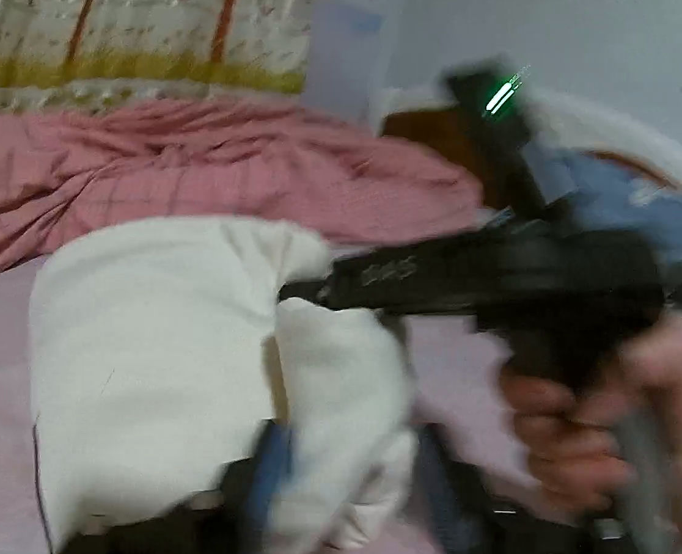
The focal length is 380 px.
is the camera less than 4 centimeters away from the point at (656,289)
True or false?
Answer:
false
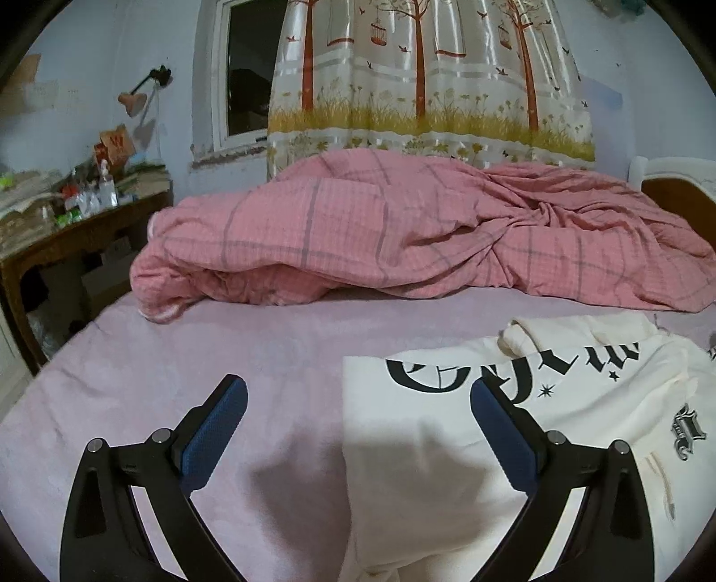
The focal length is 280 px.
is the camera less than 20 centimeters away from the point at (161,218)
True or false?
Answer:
false
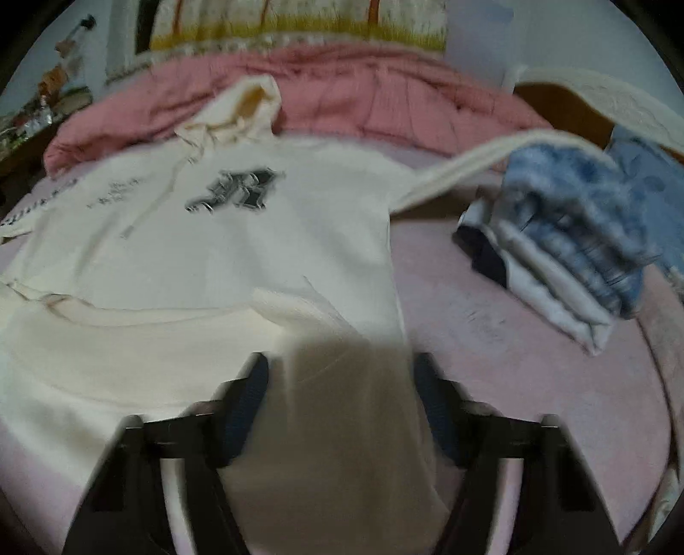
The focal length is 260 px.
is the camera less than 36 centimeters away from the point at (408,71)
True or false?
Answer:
false
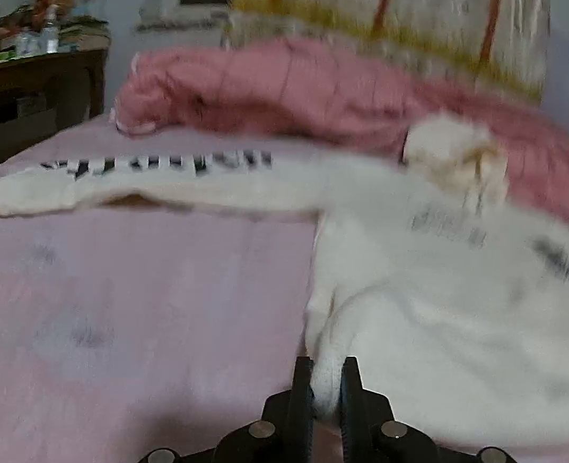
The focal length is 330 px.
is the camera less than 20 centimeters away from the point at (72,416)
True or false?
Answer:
true
